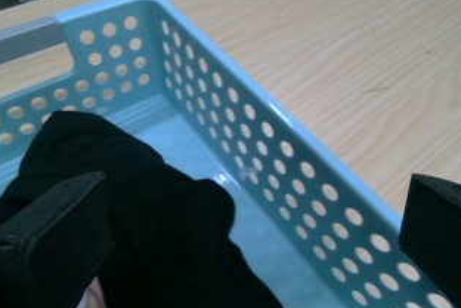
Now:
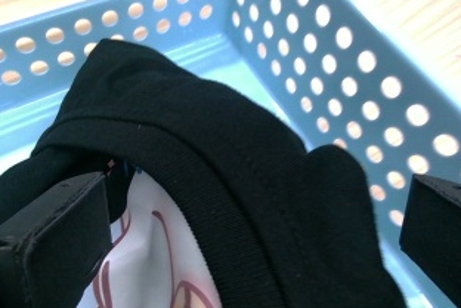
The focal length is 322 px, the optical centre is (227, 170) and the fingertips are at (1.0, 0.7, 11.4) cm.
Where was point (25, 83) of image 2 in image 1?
out of view
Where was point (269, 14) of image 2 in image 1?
[187, 78]
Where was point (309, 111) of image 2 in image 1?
[229, 152]
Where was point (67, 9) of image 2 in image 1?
[22, 92]
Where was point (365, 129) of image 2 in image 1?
[263, 163]
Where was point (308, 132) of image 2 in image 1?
[230, 168]
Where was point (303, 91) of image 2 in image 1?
[221, 136]
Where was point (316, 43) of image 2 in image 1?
[219, 100]
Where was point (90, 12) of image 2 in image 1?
[44, 91]
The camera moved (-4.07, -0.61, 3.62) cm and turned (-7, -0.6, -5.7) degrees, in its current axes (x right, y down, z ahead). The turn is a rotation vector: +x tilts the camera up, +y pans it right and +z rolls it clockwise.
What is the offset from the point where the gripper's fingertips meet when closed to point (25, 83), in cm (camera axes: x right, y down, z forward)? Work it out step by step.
Match in image 1: out of view, so can't triangulate
Depth ≈ 18.0 cm
Right of the camera = (x - centre x) · depth / focal length = (25 - 227) · 18.0 / 322 = -11.3 cm
Down from the camera = (y - centre y) · depth / focal length = (83 - 170) · 18.0 / 322 = -4.9 cm
From the fingertips = (right, down, depth) - fingertips = (-11.3, -4.9, 18.0) - (1.0, 0.7, 11.4) = (-12.3, -5.6, 6.6) cm
Between the fingers? no
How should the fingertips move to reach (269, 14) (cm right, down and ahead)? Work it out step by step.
Match in image 1: (187, 78)
Lens distortion: small
Without the rotation = (187, 78) rotated by (7, 0.6, 5.7) degrees = (200, 30)
Shift in x = 200 - 269 = -69 px
Pixels from centre = 200 - 227 = -27 px
Depth = (focal length · move right - pixels from centre · move ahead) / shift = (322 · (-4.07) - (-27) · 3.62) / (-69) = (-1310.54 - (-97.74)) / (-69) = -1212.8 / (-69) = 17.6 cm
Right of the camera = (x - centre x) · depth / focal length = (269 - 227) · 17.6 / 322 = 2.3 cm
Down from the camera = (y - centre y) · depth / focal length = (14 - 170) · 17.6 / 322 = -8.5 cm
From the fingertips = (right, down, depth) - fingertips = (2.3, -8.5, 17.6) - (1.0, 0.7, 11.4) = (1.3, -9.2, 6.2) cm
Between the fingers? no
